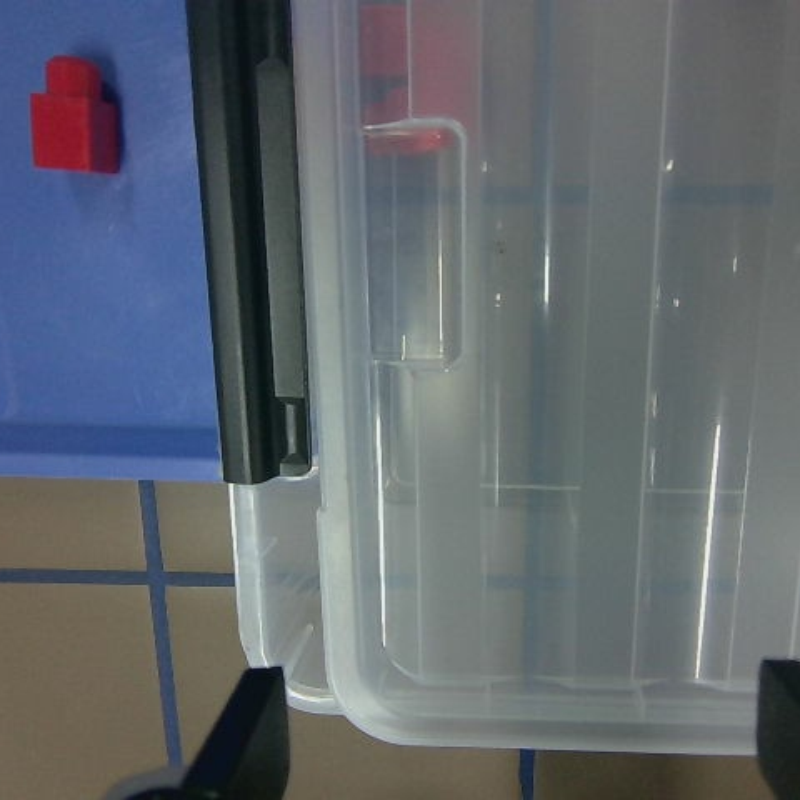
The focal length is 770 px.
* **end effector tip to the latch bar at pixel [247, 249] distance:** 177 mm.
